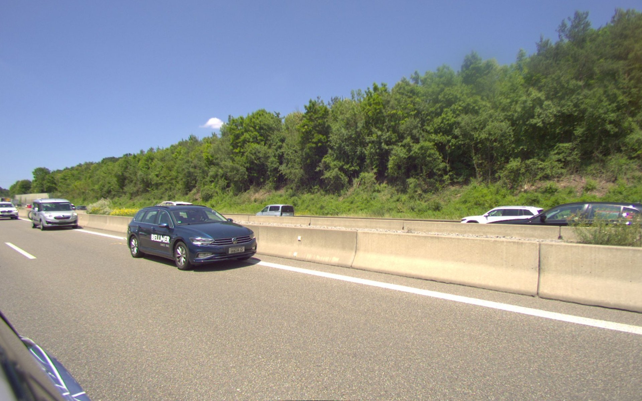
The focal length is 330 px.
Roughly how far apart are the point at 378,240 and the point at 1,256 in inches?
437

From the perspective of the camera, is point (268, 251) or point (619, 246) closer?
point (619, 246)

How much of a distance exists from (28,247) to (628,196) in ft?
118

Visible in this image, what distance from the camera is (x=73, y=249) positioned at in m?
11.6

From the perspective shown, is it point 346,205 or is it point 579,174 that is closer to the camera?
point 579,174

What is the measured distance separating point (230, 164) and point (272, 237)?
174 feet

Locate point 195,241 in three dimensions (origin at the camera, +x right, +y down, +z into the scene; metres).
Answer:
(-2.81, 0.95, 7.79)

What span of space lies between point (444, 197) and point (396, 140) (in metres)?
9.86

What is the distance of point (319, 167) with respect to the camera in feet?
165

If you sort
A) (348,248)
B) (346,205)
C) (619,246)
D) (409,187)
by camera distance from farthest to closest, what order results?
(346,205), (409,187), (348,248), (619,246)

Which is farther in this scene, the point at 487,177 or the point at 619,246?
the point at 487,177

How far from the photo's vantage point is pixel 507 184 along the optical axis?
32.2 metres

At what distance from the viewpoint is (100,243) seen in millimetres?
13220

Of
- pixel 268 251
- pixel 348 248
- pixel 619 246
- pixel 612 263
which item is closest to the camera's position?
pixel 612 263

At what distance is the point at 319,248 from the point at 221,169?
5964cm

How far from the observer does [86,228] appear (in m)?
21.2

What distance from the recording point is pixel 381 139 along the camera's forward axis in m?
42.1

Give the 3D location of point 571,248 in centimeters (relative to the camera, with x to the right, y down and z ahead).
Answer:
(381, 71, 497)

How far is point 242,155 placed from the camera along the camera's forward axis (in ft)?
209

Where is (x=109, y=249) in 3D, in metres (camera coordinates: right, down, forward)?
(-7.04, 1.65, 11.37)

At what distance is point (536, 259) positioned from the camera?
207 inches

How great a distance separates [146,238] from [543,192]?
106 ft

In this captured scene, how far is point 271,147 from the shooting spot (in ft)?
182
